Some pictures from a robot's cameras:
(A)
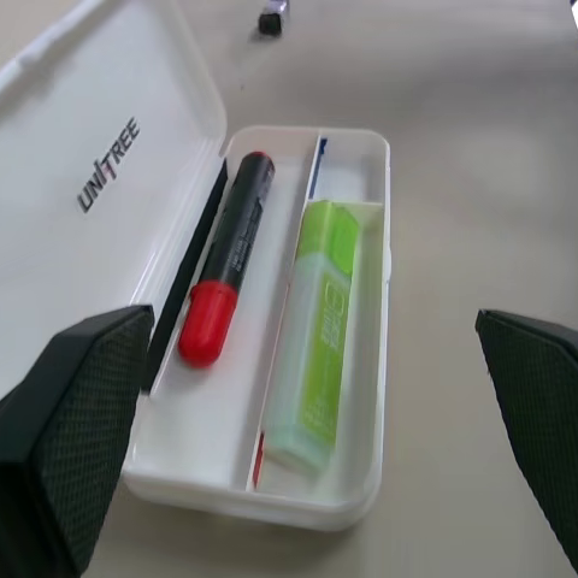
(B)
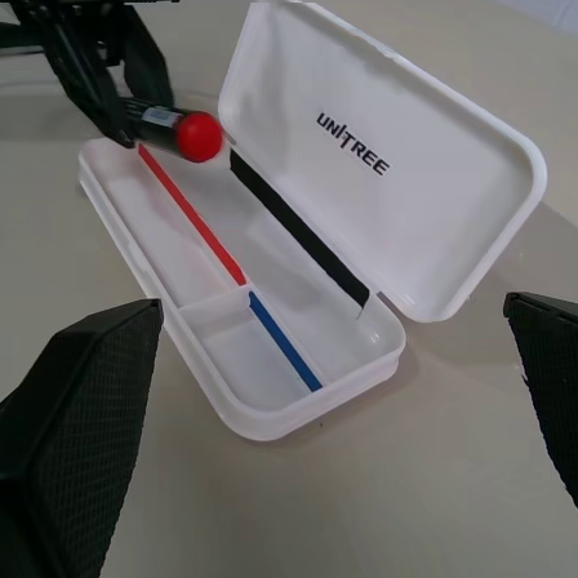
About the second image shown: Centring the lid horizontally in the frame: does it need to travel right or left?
left
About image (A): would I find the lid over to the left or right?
left
